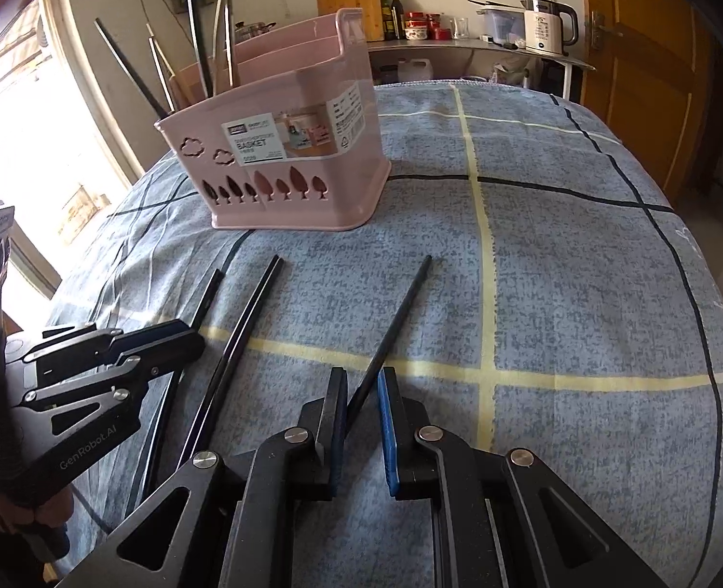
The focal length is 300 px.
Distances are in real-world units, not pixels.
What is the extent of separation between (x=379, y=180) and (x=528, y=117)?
0.807ft

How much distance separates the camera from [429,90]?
0.356 metres

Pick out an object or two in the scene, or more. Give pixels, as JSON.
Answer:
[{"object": "blown-out white window", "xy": [34, 138]}]

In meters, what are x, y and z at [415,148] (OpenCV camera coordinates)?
(0.049, -0.133, 0.246)

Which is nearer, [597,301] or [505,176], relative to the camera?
[597,301]

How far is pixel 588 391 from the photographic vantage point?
100 millimetres

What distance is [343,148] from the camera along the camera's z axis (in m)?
0.156

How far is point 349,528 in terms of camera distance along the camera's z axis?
0.090 m

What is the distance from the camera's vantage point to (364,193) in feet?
0.639

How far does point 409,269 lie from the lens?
16.1cm

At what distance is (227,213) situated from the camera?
219 millimetres

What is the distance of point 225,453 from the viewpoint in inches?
4.60

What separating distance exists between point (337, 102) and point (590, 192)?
0.667ft

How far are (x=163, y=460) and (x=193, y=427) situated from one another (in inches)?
1.24

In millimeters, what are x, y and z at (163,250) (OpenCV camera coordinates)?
(-177, -40, 221)

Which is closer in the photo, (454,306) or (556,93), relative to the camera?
(454,306)

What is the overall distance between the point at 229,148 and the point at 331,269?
0.349 ft
